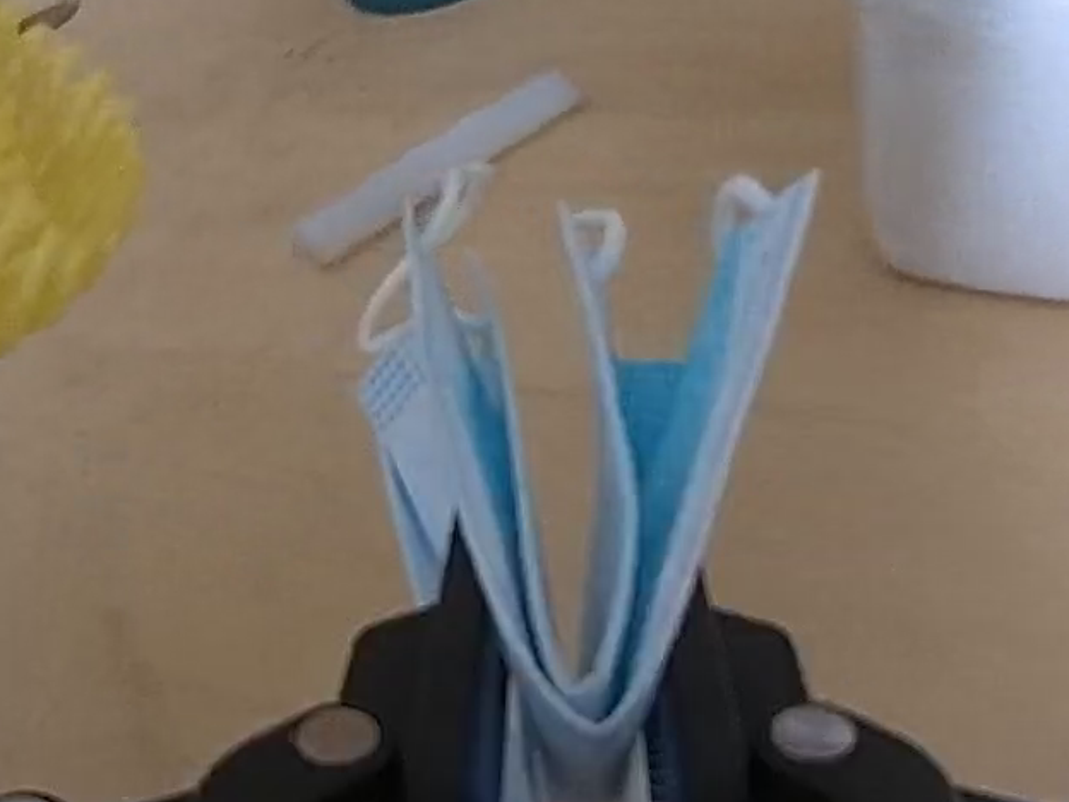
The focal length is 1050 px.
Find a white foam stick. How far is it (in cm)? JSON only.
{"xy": [495, 129], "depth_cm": 35.5}
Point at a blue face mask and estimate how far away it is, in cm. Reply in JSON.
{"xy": [571, 772], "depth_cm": 9.3}
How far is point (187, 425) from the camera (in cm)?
28.1
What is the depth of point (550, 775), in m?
0.095
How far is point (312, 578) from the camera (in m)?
0.233
